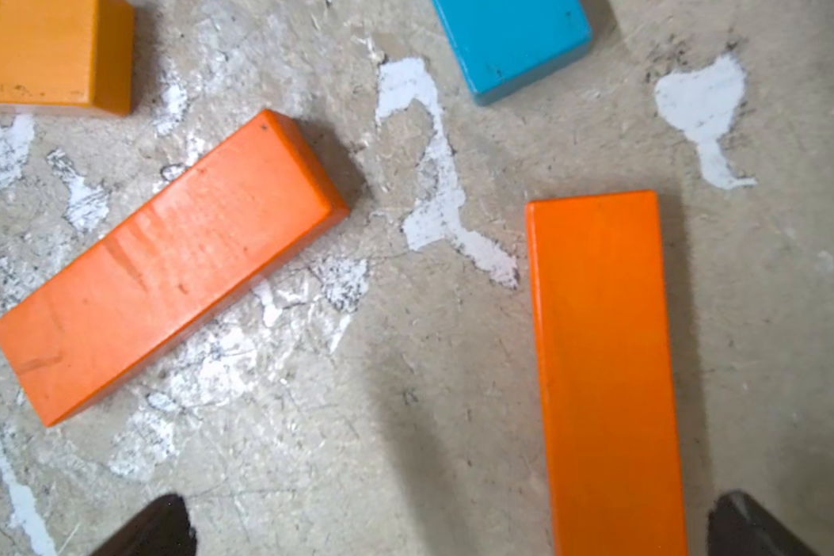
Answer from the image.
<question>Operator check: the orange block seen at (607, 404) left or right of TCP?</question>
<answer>right</answer>
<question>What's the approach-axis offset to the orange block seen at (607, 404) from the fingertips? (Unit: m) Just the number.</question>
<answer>0.026</answer>
